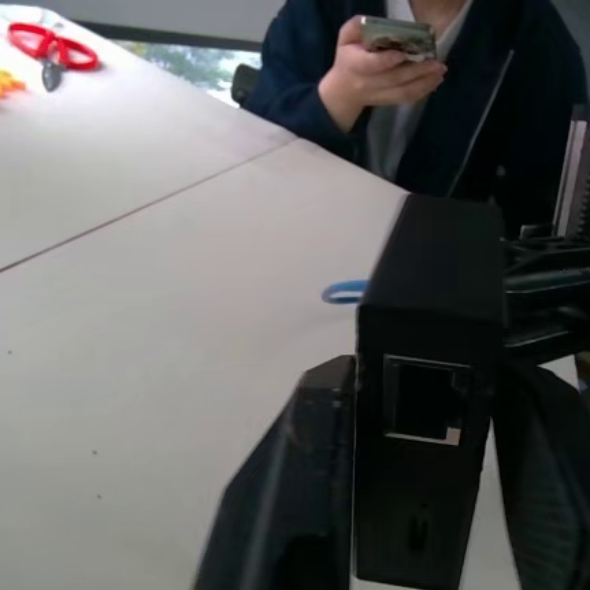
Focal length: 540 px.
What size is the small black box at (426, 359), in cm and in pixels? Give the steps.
True size ≈ 8.0 cm
Endpoints: (400, 584), (445, 199)
Size in the image = sqrt((445 - 400)^2 + (584 - 199)^2) = 388 px
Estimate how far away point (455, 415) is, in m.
0.084
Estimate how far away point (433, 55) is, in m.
0.537
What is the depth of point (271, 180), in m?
0.560
